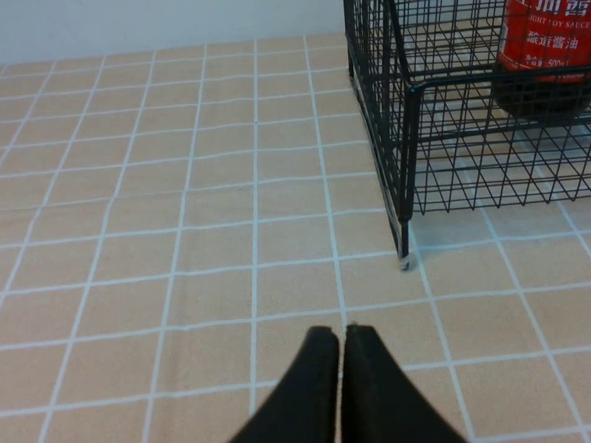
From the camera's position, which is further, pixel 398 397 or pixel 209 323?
pixel 209 323

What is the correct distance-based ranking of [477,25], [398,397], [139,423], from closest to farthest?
1. [398,397]
2. [139,423]
3. [477,25]

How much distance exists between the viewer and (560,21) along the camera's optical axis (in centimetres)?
31.3

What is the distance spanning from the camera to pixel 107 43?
0.562 metres

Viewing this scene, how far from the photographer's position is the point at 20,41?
21.73 inches

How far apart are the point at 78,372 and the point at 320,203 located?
0.587 feet

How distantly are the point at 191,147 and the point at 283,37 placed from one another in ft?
0.637

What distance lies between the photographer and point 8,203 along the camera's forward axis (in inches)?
16.04

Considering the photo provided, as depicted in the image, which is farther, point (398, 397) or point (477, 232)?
point (477, 232)

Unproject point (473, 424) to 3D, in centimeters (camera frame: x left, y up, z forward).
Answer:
(-8.3, -9.5, 25.5)

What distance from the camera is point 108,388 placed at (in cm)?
28.8

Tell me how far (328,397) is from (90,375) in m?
0.243

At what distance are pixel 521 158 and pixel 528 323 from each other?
148mm

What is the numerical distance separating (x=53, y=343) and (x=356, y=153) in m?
0.239

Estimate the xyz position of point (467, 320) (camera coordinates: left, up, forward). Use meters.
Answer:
(-0.094, -0.054, 0.298)

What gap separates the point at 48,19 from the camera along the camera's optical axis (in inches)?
21.27

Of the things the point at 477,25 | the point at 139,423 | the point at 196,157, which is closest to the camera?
the point at 139,423

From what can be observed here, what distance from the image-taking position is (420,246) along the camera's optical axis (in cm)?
34.2

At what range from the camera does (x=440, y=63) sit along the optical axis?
19.64 inches

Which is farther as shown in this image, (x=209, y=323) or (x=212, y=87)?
(x=212, y=87)

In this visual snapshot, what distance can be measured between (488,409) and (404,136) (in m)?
0.136

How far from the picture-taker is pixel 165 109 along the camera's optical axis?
1.603 ft

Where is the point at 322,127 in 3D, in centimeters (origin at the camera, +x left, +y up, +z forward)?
(-2.2, 7.6, 44.9)
